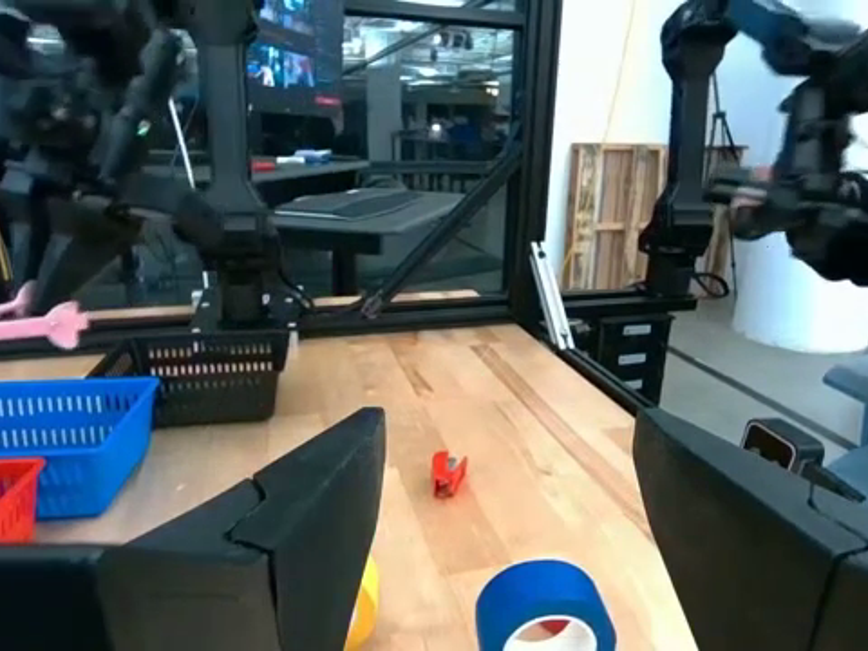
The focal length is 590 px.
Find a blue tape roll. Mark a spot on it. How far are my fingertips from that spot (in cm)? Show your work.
Where the fingertips would meet: pixel (508, 433), depth ~ 11.0 cm
Blue tape roll: pixel (543, 590), depth ~ 26.5 cm
Forward = object depth - fingertip depth = 26.5 - 11.0 = 15.5 cm
Right of the fingertips ~ 3.1 cm
Down from the fingertips ~ 9.9 cm
Straight-line distance = sqrt(forward**2 + right**2 + down**2) = sqrt(15.5**2 + 3.1**2 + 9.9**2) = 18.7 cm
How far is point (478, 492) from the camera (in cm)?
43.2
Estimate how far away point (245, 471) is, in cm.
44.9
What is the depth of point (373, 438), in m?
0.09
